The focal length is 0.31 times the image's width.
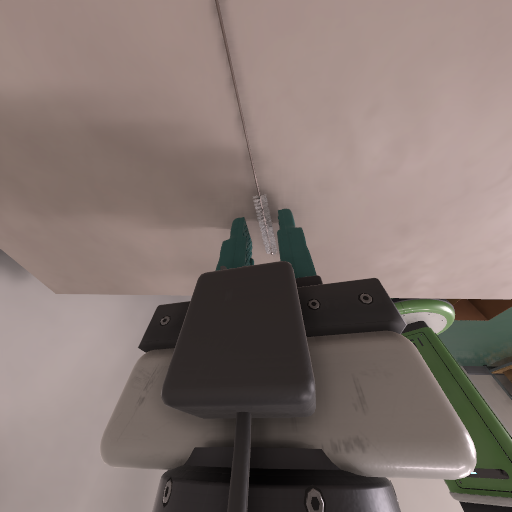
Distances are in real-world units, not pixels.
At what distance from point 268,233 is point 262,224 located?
0.43 inches

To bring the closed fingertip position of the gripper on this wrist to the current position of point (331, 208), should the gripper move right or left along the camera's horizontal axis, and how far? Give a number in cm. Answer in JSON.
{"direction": "right", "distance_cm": 6.1}

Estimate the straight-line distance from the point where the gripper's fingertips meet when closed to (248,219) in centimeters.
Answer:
2.4

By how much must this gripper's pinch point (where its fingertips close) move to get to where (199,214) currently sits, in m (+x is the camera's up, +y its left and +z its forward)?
(0.014, 0.060, 0.014)

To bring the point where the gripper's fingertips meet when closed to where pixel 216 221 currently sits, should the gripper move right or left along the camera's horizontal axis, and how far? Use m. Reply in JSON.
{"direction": "left", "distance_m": 0.045}

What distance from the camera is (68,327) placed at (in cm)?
33.6

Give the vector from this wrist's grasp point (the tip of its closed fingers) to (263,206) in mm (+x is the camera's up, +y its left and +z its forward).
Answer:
(17, 1, -3)

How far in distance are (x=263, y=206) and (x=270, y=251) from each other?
0.162 feet

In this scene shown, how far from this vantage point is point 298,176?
0.146m

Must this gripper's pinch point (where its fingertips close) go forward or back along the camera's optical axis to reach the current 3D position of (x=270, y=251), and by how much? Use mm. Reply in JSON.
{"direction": "forward", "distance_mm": 29}

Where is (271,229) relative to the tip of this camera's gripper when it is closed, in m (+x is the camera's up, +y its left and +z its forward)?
(0.000, -0.008, 0.014)

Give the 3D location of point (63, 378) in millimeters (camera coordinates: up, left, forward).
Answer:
(-221, 347, 328)

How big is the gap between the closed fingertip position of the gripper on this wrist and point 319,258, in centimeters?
8.6

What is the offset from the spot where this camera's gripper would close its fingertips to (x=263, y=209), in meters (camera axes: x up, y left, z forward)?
(0.016, 0.000, 0.001)

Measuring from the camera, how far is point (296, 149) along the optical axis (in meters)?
0.134

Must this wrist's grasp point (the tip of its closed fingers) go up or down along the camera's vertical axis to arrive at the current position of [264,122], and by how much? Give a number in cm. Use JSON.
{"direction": "up", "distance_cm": 6.6}

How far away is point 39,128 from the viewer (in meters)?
0.127

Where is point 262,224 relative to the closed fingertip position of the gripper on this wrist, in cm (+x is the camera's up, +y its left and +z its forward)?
(0.4, 0.1, 0.8)

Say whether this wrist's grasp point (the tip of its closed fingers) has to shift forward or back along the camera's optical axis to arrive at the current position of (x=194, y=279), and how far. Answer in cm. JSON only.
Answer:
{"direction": "forward", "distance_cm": 7.7}
